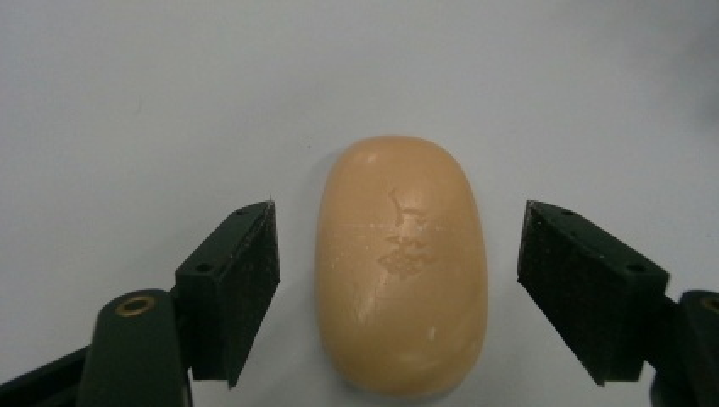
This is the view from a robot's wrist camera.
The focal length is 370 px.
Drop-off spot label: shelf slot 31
**Depth estimate for the soap bar seen at x=402, y=263, please. Round it.**
0.11 meters from the camera.

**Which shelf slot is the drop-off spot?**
The drop-off spot is shelf slot 31.

**I'd like the distance from the camera to the point at x=575, y=253. Round it.**
Maybe 0.08 meters.

**Judging from the image, how far is the point at x=331, y=197 from the point at x=401, y=22? Round it.**
It comes to 0.12 meters.

**Give the depth of the point at x=338, y=356 relative to the camera. Round it.**
It's roughly 0.11 meters from the lens.

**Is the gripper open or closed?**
Open

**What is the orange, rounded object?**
It looks like a bar of soap.

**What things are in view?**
Soap bar, two black gripper fingers, white surface

